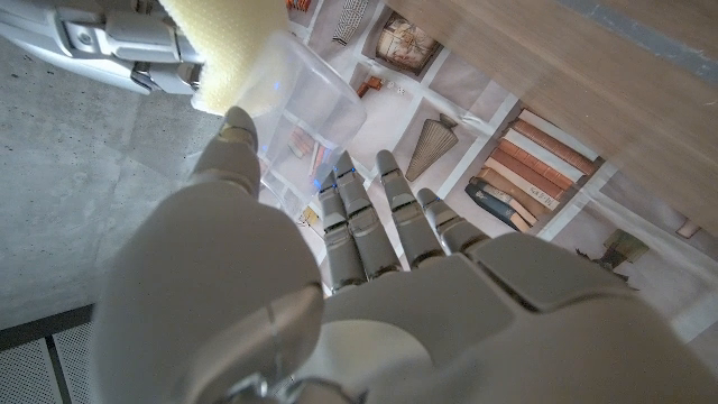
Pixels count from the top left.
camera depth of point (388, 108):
54.5 centimetres.
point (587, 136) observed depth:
35.2 centimetres.
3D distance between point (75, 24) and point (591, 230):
57.5 centimetres.
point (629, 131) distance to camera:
27.0 centimetres.
